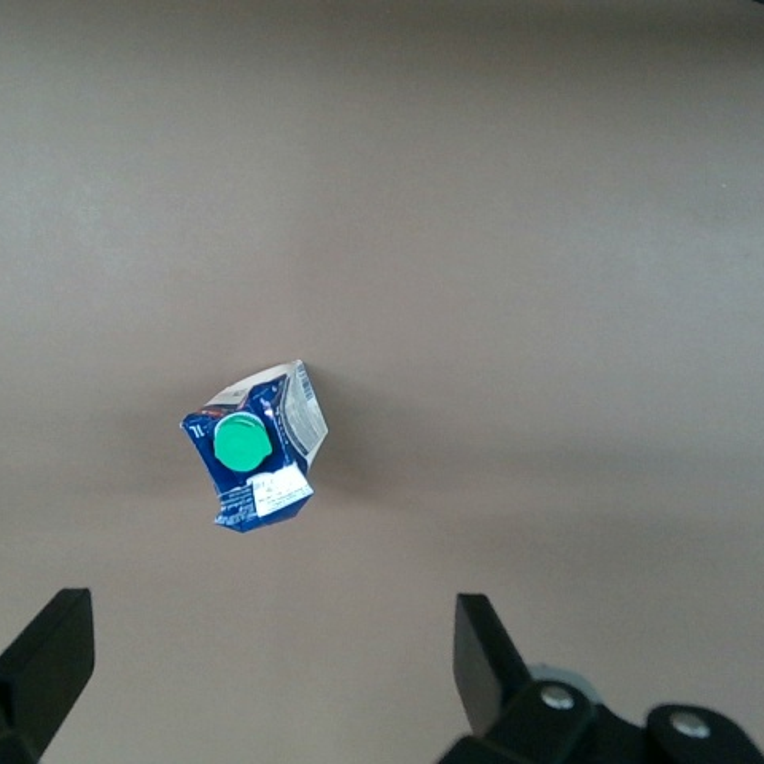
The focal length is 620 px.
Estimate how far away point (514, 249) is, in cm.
53.0
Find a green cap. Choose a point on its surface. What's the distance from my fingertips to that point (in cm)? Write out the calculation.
Where the fingertips would meet: pixel (280, 608), depth ≈ 16.4 cm
Green cap: pixel (241, 433), depth ≈ 36.0 cm
Forward = object depth - fingertip depth = 36.0 - 16.4 = 19.6 cm
Right of the fingertips ≈ -3.6 cm
Down from the fingertips ≈ -3.1 cm
Distance = √(forward² + right² + down²) = √(19.6² + (-3.6)² + (-3.1)²) = 20.2 cm
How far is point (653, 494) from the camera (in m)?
0.551
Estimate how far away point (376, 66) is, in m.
0.517
